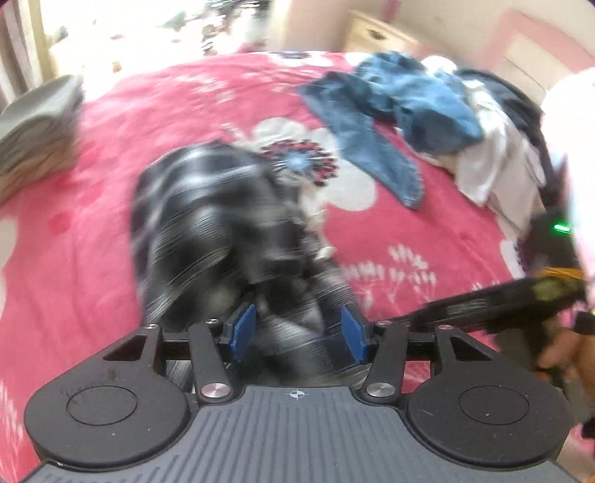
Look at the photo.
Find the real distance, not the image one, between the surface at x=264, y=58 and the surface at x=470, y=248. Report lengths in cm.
66.9 centimeters.

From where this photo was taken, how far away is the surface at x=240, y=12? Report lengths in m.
1.426 meters.

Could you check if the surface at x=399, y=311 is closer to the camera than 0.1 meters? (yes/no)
No.

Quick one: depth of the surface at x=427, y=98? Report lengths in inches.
19.7 inches.

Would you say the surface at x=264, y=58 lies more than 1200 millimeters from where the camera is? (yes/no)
No.

